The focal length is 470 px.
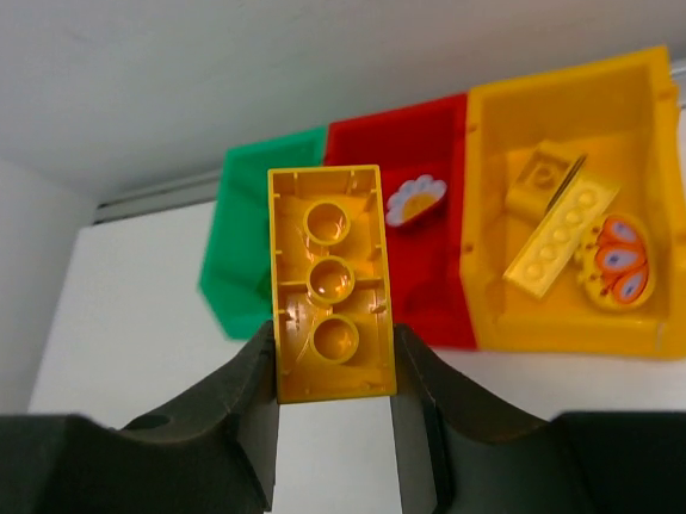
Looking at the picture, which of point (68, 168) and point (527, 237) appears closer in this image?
point (527, 237)

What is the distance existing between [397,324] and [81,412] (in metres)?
0.59

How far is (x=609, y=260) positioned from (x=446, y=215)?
0.13m

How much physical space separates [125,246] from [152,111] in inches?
7.86

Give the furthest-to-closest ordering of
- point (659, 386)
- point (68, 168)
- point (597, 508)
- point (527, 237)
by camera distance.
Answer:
1. point (68, 168)
2. point (527, 237)
3. point (659, 386)
4. point (597, 508)

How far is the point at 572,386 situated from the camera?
1.034ft

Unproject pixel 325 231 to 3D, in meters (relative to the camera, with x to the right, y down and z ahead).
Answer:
(-0.005, -0.008, 0.143)

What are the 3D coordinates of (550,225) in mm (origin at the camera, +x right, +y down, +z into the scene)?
(151, -23, 340)

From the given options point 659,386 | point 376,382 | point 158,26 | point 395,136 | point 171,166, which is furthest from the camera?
point 171,166

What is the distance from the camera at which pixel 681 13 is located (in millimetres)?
343

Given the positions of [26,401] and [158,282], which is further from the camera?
[26,401]

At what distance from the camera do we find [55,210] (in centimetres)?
78.6

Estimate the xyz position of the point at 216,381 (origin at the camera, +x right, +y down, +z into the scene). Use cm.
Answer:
(-2.6, 2.5, 9.5)

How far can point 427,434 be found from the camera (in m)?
0.08

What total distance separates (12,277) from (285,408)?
56.1 cm

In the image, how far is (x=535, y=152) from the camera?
0.35 metres

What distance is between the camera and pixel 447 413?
7.5 centimetres

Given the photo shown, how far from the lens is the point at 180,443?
2.03 inches

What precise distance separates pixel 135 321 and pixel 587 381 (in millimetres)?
503

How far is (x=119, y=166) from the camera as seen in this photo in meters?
0.69

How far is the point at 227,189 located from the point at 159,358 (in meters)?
0.23

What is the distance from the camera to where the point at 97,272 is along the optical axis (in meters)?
0.67

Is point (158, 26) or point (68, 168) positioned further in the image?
point (68, 168)
